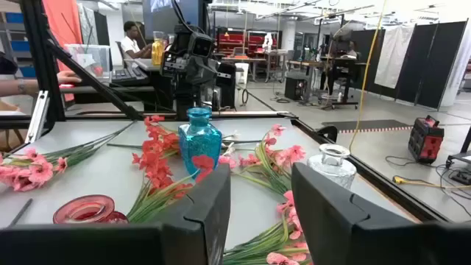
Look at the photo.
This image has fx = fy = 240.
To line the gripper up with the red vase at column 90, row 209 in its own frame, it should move 4 in to the left and 2 in down.
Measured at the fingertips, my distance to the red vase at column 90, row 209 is 5 in.
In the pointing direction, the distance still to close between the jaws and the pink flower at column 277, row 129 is 15 in.
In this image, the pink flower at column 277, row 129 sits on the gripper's right.
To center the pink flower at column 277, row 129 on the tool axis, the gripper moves 3 in to the right and 4 in down.
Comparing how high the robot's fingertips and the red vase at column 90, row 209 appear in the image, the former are higher.
